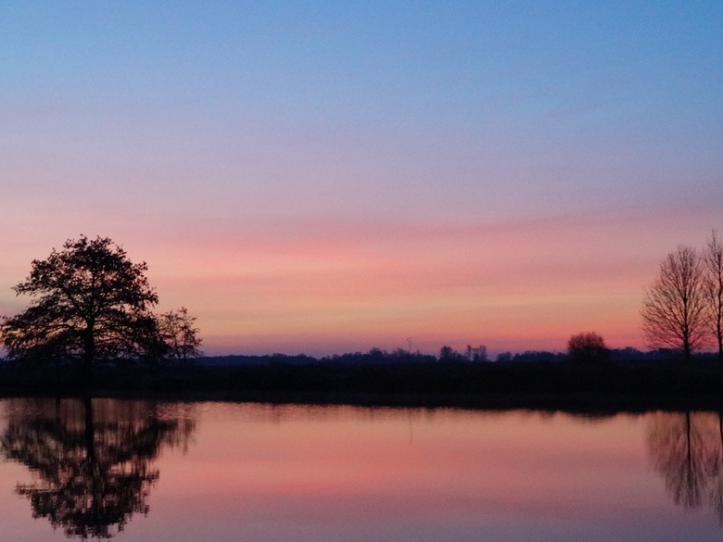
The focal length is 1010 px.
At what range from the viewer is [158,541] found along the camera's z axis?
9.42m

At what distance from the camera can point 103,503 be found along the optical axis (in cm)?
1178

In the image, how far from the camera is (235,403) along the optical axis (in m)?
35.0

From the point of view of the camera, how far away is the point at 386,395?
38.0 m

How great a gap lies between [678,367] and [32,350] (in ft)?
81.0

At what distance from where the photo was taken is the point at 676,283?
46.6 meters

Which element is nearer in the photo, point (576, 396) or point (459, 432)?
point (459, 432)

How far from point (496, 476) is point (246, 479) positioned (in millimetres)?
3499

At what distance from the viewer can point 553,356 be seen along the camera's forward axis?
78.1 metres

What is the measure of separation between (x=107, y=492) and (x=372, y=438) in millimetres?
8412

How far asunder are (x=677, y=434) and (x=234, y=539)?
45.1 ft

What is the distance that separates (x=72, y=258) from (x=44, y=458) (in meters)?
24.3

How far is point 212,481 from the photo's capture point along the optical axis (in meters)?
13.7

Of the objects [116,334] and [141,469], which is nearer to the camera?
[141,469]

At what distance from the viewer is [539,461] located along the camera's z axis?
1599cm

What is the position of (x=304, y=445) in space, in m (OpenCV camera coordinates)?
(-1.09, 3.30, 18.92)

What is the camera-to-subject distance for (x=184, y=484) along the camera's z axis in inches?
530

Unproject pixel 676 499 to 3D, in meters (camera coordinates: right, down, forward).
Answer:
(3.73, 2.74, 12.20)

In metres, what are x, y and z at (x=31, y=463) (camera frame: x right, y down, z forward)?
(-5.30, 3.10, 15.80)

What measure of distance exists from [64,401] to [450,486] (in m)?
25.0

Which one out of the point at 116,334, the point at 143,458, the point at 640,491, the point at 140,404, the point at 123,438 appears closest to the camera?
the point at 640,491

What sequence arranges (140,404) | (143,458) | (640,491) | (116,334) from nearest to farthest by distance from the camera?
(640,491) → (143,458) → (140,404) → (116,334)
